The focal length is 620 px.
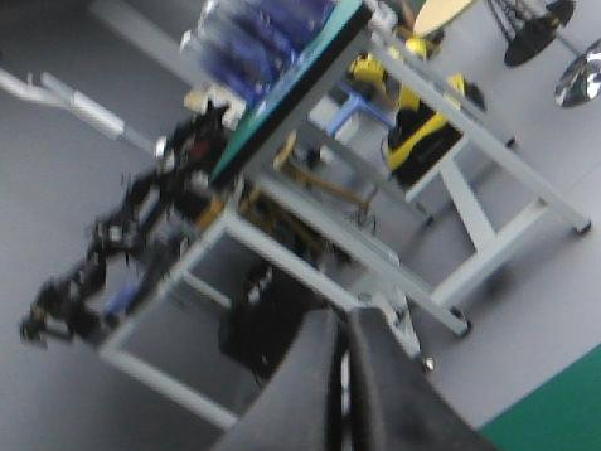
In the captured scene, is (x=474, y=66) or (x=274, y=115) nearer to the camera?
(x=274, y=115)

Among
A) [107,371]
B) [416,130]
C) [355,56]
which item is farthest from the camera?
[416,130]

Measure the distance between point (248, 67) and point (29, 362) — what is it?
1428 mm

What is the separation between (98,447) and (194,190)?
106.0 cm

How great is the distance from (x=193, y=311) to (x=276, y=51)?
1265mm

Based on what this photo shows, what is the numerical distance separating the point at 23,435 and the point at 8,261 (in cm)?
82.5

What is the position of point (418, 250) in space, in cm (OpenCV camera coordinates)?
(62.2, 12.9, 325.0)

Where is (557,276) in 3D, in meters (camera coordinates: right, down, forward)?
(0.932, 0.185, 2.233)

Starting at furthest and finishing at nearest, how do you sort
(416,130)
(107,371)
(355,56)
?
(416,130), (107,371), (355,56)

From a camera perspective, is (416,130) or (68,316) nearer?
(68,316)

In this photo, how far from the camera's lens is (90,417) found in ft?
8.178

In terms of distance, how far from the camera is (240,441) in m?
0.077

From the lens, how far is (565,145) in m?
2.774

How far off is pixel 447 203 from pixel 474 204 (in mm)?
543

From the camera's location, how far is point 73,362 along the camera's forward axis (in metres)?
2.624

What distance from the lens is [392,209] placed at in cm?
387.9

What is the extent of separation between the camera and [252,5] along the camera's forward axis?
237.3 cm

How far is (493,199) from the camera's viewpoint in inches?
114.97

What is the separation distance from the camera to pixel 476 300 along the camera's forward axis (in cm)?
255.1

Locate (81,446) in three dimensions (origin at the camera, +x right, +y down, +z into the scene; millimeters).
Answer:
(-792, 801, 2388)

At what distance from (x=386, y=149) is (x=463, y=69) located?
1.071 metres

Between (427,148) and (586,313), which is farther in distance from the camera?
(427,148)

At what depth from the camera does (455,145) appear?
336.8cm
